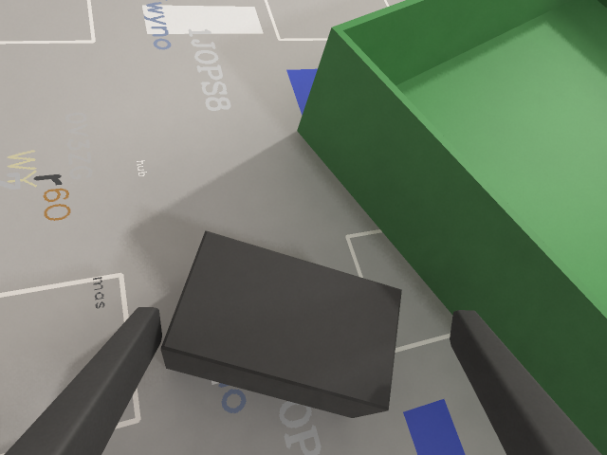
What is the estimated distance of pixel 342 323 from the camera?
0.133 metres

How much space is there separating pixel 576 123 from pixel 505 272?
0.512ft

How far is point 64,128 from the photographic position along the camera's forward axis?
179 mm

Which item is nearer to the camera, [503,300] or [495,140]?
[503,300]

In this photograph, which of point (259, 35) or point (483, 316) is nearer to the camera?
point (483, 316)

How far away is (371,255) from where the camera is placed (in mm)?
185

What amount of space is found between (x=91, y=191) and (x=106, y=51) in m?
0.075

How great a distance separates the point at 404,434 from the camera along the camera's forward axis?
15.5 cm

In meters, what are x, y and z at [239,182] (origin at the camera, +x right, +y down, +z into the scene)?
(-0.027, -0.019, 0.186)

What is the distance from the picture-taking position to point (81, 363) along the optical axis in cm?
14.2

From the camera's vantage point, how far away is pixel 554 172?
0.229m

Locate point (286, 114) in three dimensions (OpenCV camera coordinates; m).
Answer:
(-0.008, -0.054, 0.209)

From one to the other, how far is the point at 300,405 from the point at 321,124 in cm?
11.2

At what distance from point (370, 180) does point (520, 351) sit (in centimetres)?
8.5

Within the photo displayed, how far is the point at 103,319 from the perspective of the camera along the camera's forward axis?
15.0 cm

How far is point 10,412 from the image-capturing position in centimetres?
13.2

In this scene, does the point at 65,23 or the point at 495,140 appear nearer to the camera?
the point at 65,23
